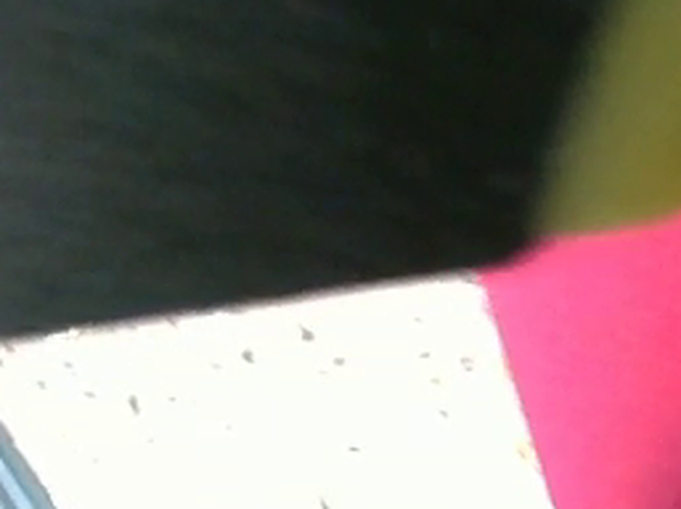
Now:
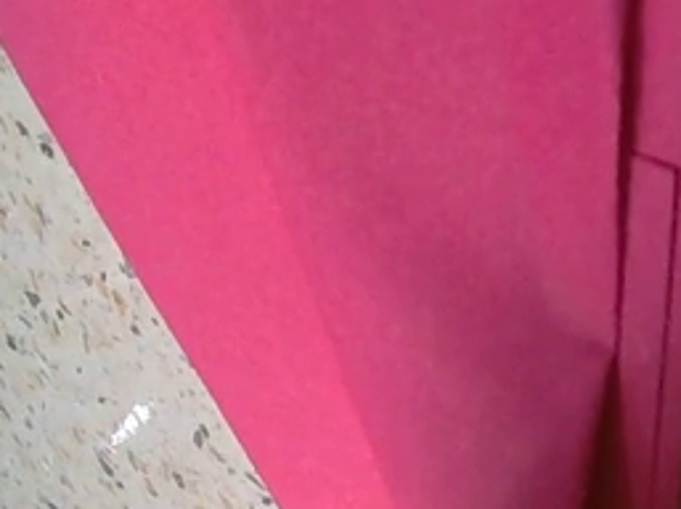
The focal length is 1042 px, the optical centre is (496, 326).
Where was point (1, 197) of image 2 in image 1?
hidden
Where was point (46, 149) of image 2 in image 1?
hidden
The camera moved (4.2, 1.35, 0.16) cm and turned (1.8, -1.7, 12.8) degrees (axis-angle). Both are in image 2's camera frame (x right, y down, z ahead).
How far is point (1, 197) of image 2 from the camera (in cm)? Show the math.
Same point in image 1: hidden, so can't triangulate
Estimated depth ~ 12.7 cm
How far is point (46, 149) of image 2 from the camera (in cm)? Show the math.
Same point in image 1: hidden, so can't triangulate
Estimated depth ~ 11.2 cm
